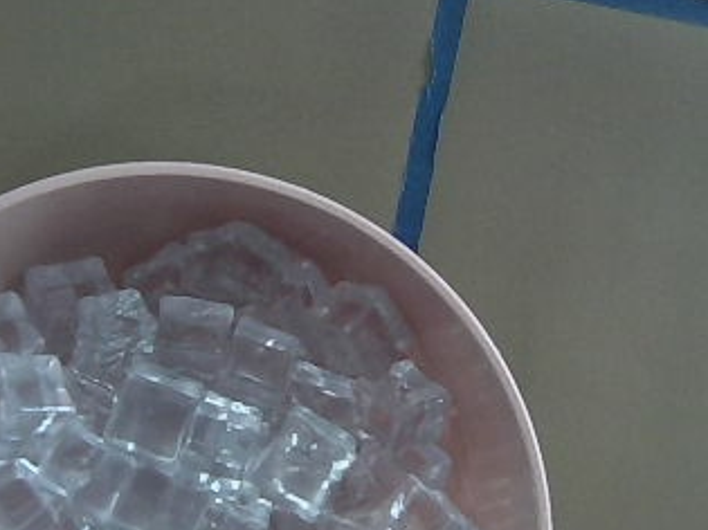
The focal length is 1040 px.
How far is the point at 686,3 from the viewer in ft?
1.21

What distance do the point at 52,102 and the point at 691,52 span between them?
226mm

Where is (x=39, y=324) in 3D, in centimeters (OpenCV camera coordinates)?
(-9.4, 1.8, 31.3)

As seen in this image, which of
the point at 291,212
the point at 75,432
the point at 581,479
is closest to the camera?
the point at 291,212

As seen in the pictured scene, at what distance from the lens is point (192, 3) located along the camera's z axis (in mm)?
371

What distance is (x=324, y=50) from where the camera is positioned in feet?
1.21

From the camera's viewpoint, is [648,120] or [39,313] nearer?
[39,313]

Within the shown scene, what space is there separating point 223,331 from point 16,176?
0.11 m

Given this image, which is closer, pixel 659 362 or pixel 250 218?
pixel 250 218

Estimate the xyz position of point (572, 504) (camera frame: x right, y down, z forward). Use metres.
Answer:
(0.077, 0.085, 0.364)

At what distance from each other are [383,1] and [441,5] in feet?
0.07

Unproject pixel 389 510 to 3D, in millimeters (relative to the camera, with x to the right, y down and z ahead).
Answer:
(11, 76, 318)

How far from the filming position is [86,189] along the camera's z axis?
276 mm

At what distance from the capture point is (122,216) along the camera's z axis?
0.30 m

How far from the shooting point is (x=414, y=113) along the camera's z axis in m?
0.37

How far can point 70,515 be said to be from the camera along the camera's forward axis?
305 mm

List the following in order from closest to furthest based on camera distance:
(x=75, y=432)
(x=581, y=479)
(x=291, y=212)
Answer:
(x=291, y=212) < (x=75, y=432) < (x=581, y=479)

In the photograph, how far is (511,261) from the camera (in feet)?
1.20

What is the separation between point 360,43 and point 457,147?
5.0 cm

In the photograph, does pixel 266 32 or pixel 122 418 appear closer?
pixel 122 418

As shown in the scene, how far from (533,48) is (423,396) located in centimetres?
13.5

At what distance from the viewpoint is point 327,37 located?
0.37m
